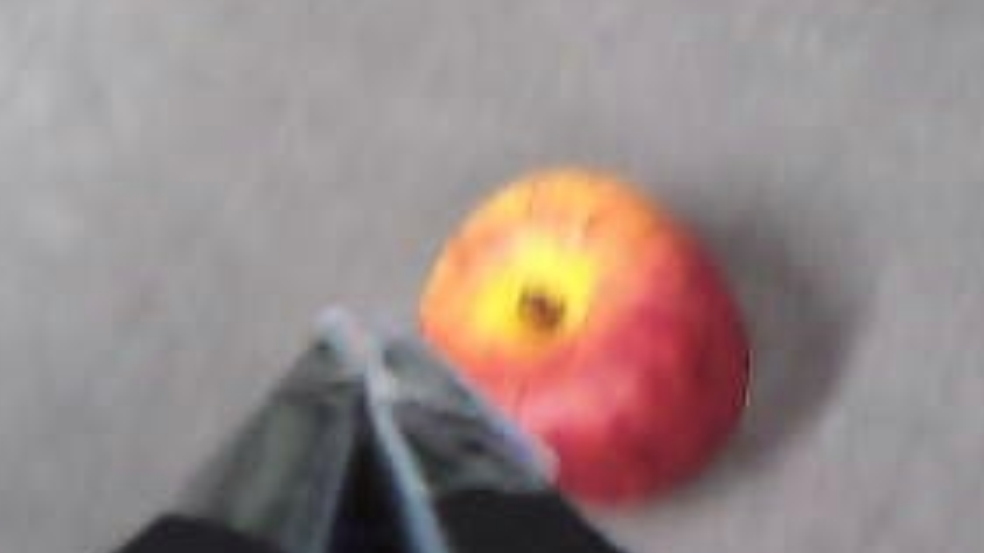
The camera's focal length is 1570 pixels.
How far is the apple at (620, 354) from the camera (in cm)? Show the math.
Real span: about 7.2 cm
Edges: (483, 202), (711, 454)
Apparent span = sqrt((711 - 483)^2 + (454 - 202)^2) = 340 px
Distance from the camera = focal length * real span / apparent span = 1570 * 7.2 / 340 = 33.2 cm
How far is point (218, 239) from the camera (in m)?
0.45
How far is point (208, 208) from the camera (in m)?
0.45
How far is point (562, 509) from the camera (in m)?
0.10
